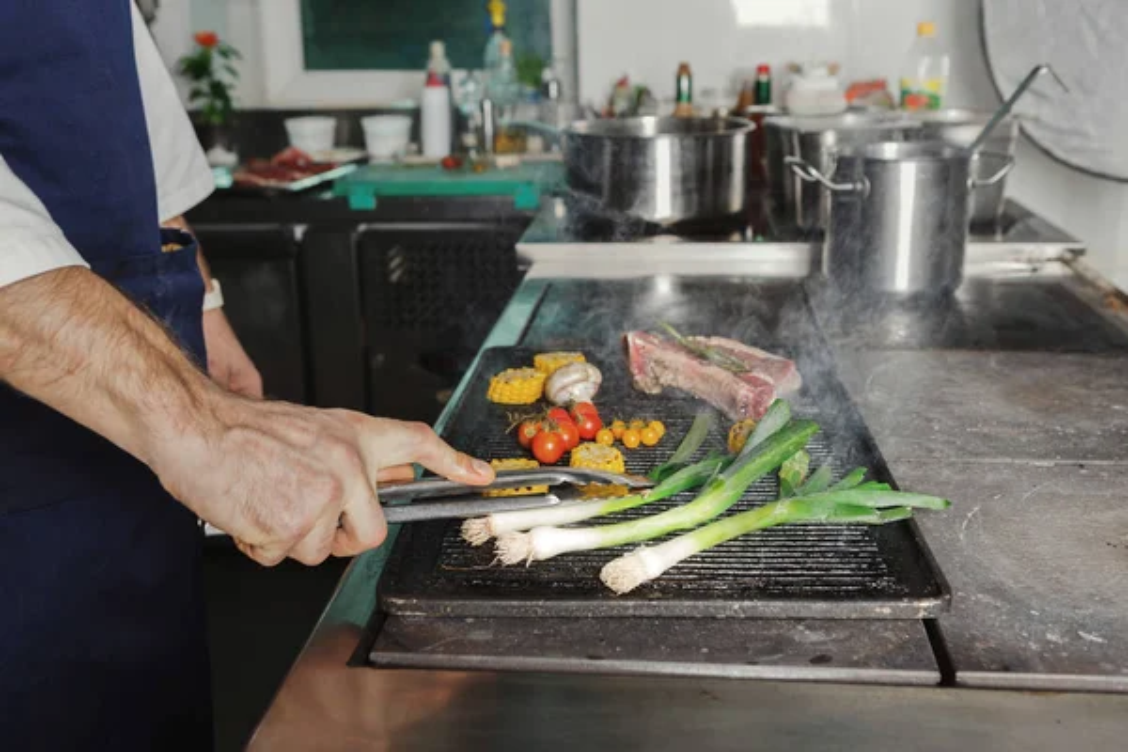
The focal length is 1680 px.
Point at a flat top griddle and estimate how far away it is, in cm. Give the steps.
Position in the image: (707, 574)
Edges: (397, 540), (922, 489)
Apparent size = sqrt((922 - 397)**2 + (540 - 489)**2) = 527 px
Real size ~ 37.7 cm
Distance from the camera = focal length * real size / apparent size = 1680 * 37.7 / 527 = 120.2 cm
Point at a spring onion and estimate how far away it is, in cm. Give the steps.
Position in the image: (766, 519)
Edges: (600, 572), (946, 501)
Apparent size = sqrt((946 - 600)**2 + (572 - 501)**2) = 353 px
Real size ~ 26.0 cm
Distance from the camera = focal length * real size / apparent size = 1680 * 26.0 / 353 = 123.7 cm
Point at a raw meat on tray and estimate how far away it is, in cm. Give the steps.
Position in the image: (711, 376)
Edges: (628, 356), (798, 388)
Apparent size = sqrt((798 - 628)**2 + (388 - 356)**2) = 173 px
Real size ~ 16.0 cm
Distance from the camera = focal length * real size / apparent size = 1680 * 16.0 / 173 = 155.4 cm
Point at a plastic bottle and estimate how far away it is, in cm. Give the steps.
Position in the image: (437, 106)
Edges: (435, 158), (438, 42)
Apparent size = sqrt((438 - 435)**2 + (158 - 42)**2) = 116 px
Real size ~ 21.9 cm
Distance from the camera = focal length * real size / apparent size = 1680 * 21.9 / 116 = 317.2 cm
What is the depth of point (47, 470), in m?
1.42
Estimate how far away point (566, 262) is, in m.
2.14
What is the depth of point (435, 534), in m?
1.25
